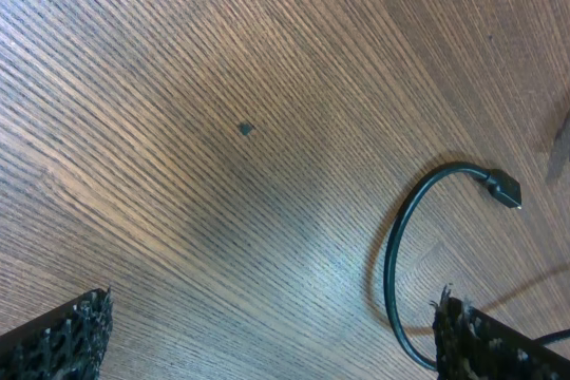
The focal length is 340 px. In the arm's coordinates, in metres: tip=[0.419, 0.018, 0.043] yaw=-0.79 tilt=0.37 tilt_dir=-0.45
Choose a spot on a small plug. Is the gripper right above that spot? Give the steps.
Small plug: at (504, 188)
Spot straight below the gripper: (231, 229)
Offset right in the picture ≈ 0.148 m
Offset up in the picture ≈ 0.005 m
Picture right, in the arm's axes = (cos(yaw), sin(yaw)) = (cos(-0.79), sin(-0.79)) = (0.704, -0.710)
Picture up, in the arm's axes = (-sin(yaw), cos(yaw)) = (0.710, 0.704)
Move = offset right × picture right + offset up × picture up = 0.148 × (0.704, -0.710) + 0.005 × (0.710, 0.704) = (0.108, -0.102) m
Goal = tip + move = (0.419, 0.018) + (0.108, -0.102) = (0.527, -0.084) m
Length of the move = √(0.108² + (-0.102)²) = 0.149 m
Lined up (within 0.02 m)? 0.149 ≥ 0.02, so no
